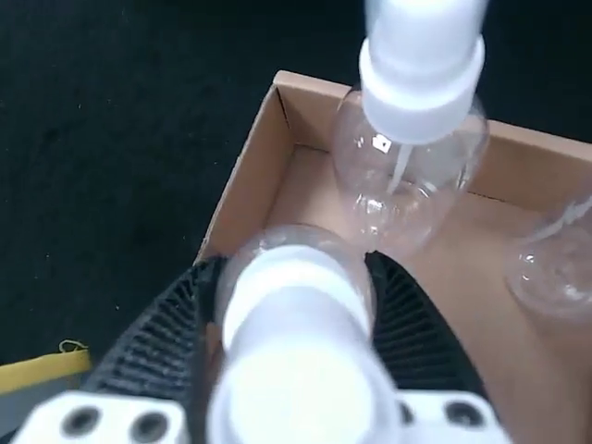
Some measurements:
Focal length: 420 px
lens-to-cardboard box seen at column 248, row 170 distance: 6.6 in
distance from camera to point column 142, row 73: 8.7 in
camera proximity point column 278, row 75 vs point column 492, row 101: Point column 278, row 75
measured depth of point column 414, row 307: 4.1 in
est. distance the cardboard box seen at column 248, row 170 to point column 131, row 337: 3.4 in
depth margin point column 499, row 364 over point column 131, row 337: 2.8 in
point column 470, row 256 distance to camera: 7.0 in
